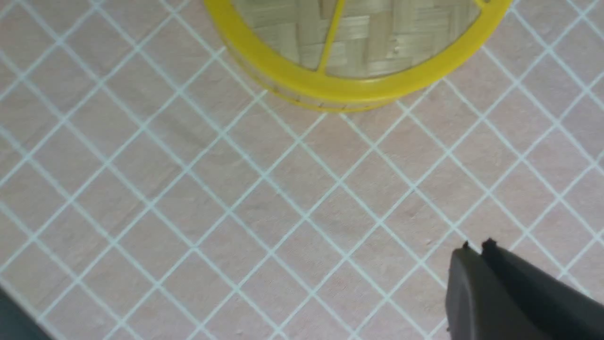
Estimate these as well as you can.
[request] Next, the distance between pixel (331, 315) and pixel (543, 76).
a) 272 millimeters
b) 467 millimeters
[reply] a
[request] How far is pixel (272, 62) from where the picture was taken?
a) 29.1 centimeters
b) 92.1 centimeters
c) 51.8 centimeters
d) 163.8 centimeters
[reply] a
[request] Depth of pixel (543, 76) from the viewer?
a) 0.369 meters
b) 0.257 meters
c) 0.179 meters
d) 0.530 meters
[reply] a
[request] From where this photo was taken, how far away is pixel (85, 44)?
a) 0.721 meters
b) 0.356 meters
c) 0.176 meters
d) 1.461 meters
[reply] b
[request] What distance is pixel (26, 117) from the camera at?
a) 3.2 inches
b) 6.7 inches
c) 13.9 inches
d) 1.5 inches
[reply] c
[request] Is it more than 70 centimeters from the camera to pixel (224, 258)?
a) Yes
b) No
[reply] b
